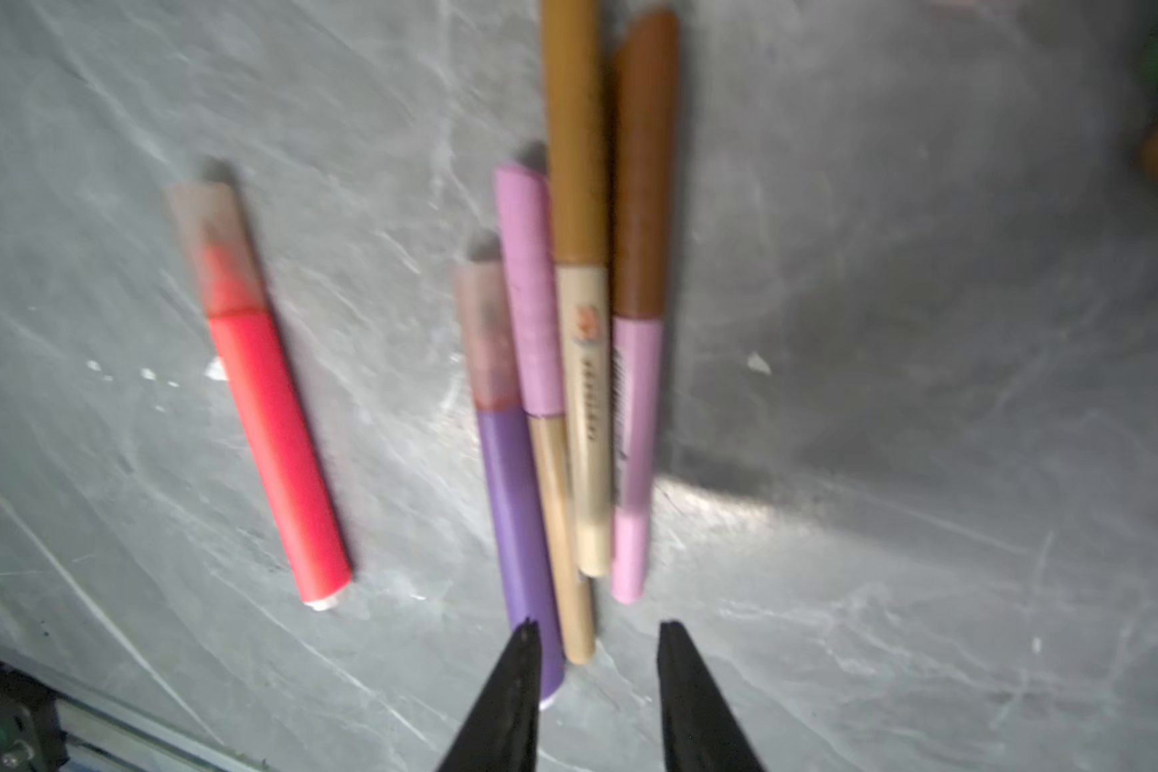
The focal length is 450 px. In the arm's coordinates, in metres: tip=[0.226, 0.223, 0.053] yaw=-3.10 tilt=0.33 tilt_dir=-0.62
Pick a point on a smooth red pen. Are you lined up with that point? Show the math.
Smooth red pen: pixel (272, 430)
Spot straight below the gripper: (622, 546)
Offset right in the picture ~ -0.113 m
Offset up in the picture ~ 0.024 m
Picture right, in the arm's axes = (cos(yaw), sin(yaw)) = (cos(-3.10), sin(-3.10)) = (-0.999, -0.042)
Picture up, in the arm's axes = (-sin(yaw), cos(yaw)) = (0.042, -0.999)
Move = offset right * picture right + offset up * picture up = -0.113 * (-0.999, -0.042) + 0.024 * (0.042, -0.999) = (0.114, -0.019) m
Goal = tip + move = (0.226, 0.223) + (0.114, -0.019) = (0.340, 0.204) m
Length of the move = sqrt(0.114**2 + (-0.019)**2) = 0.116 m
Lined up (within 0.02 m)? 0.116 >= 0.02, so no
